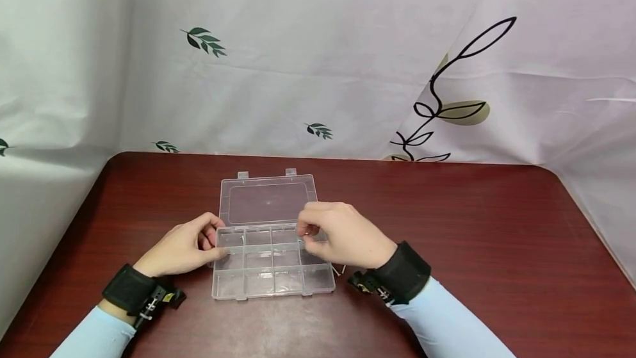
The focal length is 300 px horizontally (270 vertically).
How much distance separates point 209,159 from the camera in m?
0.652

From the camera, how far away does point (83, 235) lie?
1.639 ft

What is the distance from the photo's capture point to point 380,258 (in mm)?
392

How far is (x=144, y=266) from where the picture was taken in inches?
15.94

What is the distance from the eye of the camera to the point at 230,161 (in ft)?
2.153

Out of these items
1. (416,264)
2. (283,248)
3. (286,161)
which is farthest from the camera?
(286,161)

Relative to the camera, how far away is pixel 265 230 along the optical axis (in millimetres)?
544

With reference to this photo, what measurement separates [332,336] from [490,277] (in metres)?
0.282

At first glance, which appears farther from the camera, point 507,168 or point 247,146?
point 507,168

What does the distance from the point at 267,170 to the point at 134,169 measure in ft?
0.952

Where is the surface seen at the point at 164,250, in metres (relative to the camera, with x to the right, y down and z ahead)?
(-0.231, 0.120, 0.427)

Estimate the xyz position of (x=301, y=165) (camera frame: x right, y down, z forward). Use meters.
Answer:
(-0.038, -0.033, 0.661)

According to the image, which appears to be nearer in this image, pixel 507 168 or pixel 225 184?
pixel 225 184

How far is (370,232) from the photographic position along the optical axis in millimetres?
399

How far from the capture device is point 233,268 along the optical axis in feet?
1.739

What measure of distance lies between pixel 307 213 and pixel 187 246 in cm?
19.9

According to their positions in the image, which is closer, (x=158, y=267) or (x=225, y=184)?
(x=158, y=267)

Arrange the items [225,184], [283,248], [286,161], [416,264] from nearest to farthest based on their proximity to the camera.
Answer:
[416,264] → [283,248] → [225,184] → [286,161]

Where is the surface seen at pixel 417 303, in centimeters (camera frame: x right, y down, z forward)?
(11.6, 16.4, 37.7)

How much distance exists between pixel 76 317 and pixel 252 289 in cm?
27.7

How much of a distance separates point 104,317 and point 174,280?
0.418ft

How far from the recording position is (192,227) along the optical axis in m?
0.471

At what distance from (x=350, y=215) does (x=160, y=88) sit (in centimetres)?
40.0
